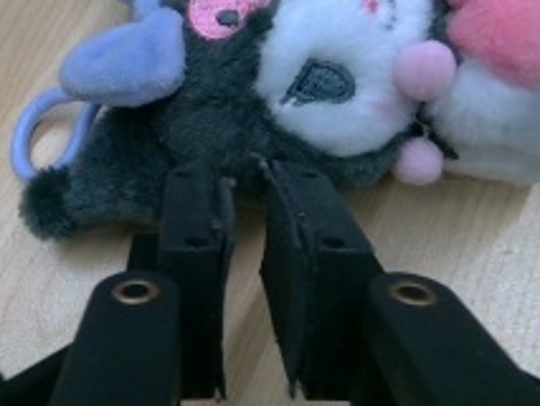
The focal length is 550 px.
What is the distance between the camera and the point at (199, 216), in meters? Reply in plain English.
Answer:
The point at (199, 216) sits 0.082 m from the camera.
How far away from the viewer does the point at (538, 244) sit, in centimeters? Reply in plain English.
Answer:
Looking through the camera, the point at (538, 244) is about 13.7 cm away.
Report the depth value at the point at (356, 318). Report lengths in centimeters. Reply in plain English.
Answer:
The camera is separated from the point at (356, 318) by 7.9 cm.
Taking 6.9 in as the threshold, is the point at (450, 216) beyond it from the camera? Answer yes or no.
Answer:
no
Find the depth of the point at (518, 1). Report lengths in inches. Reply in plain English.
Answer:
Along the camera's viewing axis, the point at (518, 1) is 3.8 in out.
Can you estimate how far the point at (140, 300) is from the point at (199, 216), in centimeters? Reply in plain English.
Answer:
The actual distance between the point at (199, 216) and the point at (140, 300) is close to 1.8 cm.
